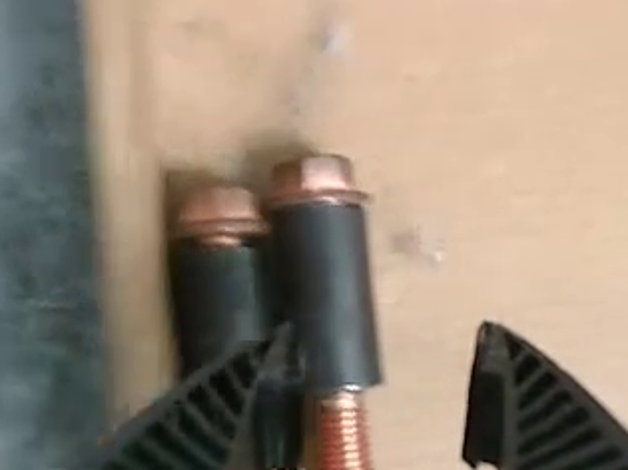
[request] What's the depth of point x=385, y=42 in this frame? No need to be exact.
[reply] Its depth is about 19 centimetres.
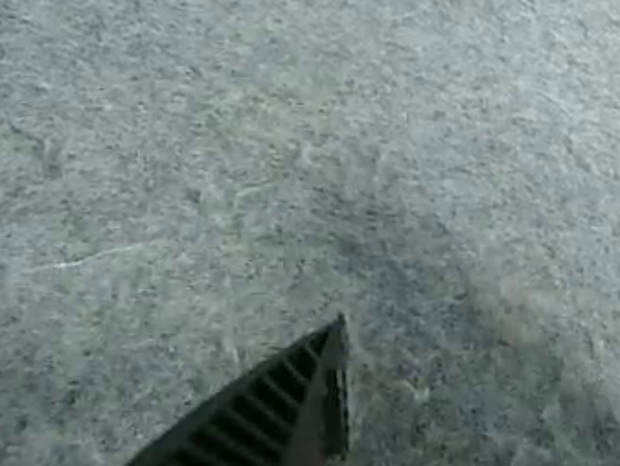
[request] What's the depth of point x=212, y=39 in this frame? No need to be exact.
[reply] Its depth is about 31 centimetres.
